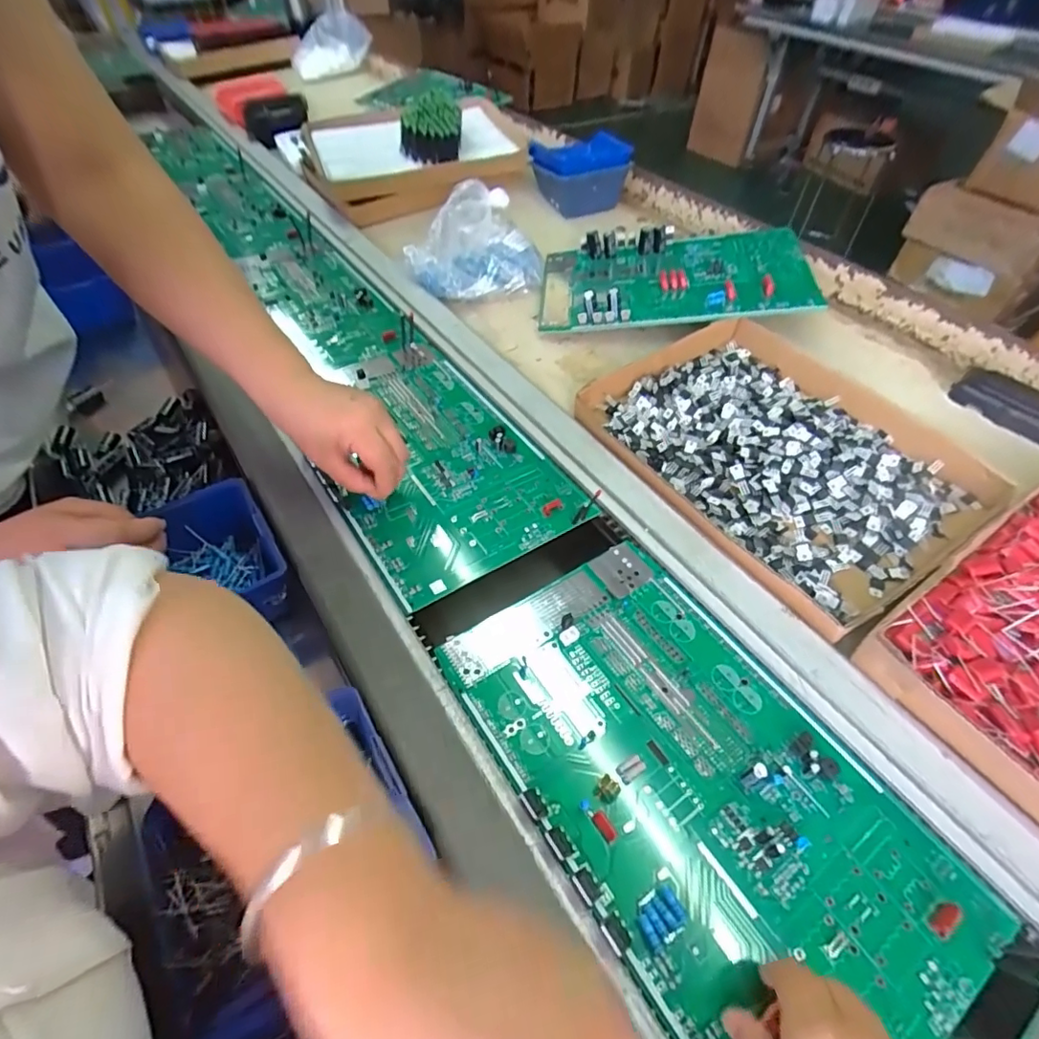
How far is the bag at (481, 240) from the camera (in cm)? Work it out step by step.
Edges: (404, 254), (539, 254)
Physical span ≈ 17.0 cm
Apparent span = 539 − 404 = 135 px
Focal length ≈ 540 px
Depth = focal length × physical span ÷ apparent span = 540 × 17.0 ÷ 135 = 68.0 cm
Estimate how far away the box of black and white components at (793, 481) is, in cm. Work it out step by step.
Edges: (666, 346), (931, 572)
Physical span ≈ 31.7 cm
Apparent span = √((931 − 666)² + (572 − 346)²) = 348 px
Depth = focal length × physical span ÷ apparent span = 540 × 31.7 ÷ 348 = 49.2 cm
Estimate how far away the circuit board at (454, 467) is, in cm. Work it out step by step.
Edges: (375, 357), (505, 565)
Physical span ≈ 22.9 cm
Apparent span = √((505 − 375)² + (565 − 357)²) = 245 px
Depth = focal length × physical span ÷ apparent span = 540 × 22.9 ÷ 245 = 50.5 cm
